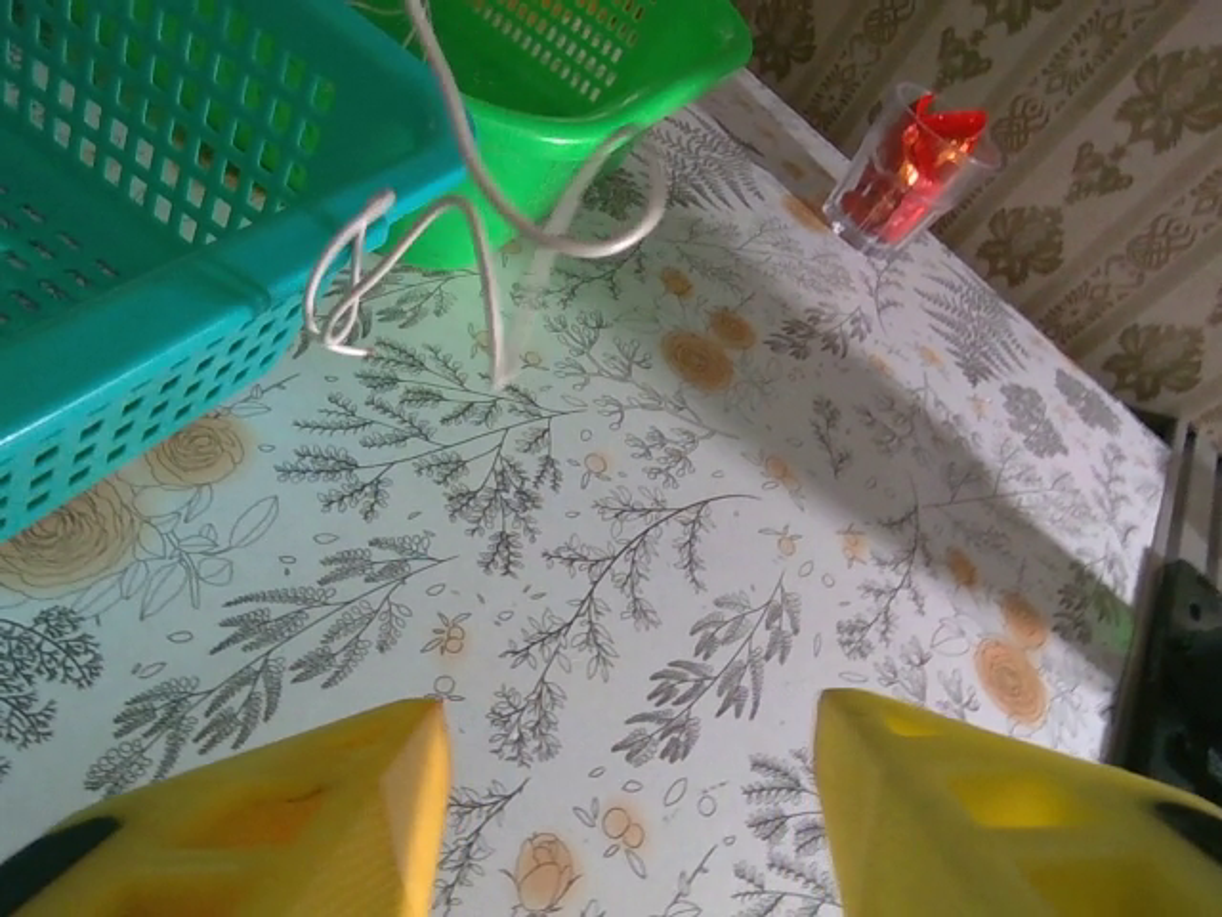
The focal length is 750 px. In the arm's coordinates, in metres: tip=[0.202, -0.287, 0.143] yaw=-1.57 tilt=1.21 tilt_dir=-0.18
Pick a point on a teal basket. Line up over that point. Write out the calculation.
Teal basket: pixel (172, 306)
Where the gripper would land: (408, 914)
Gap right in the picture ≈ -0.077 m
Gap up in the picture ≈ 0.068 m
Picture right, in the arm's axes = (cos(yaw), sin(yaw)) = (cos(-1.57), sin(-1.57)) = (0.001, -1.000)
Picture up, in the arm's axes = (-sin(yaw), cos(yaw)) = (1.000, 0.001)
Move = gap right * picture right + gap up * picture up = -0.077 * (0.001, -1.000) + 0.068 * (1.000, 0.001) = (0.068, 0.077) m
Goal = tip + move = (0.202, -0.287) + (0.068, 0.077) = (0.270, -0.210) m
Distance to move = sqrt(0.068^2 + 0.077^2) = 0.103 m
Lined up to begin with (within 0.02 m)? 0.103 >= 0.02, so no
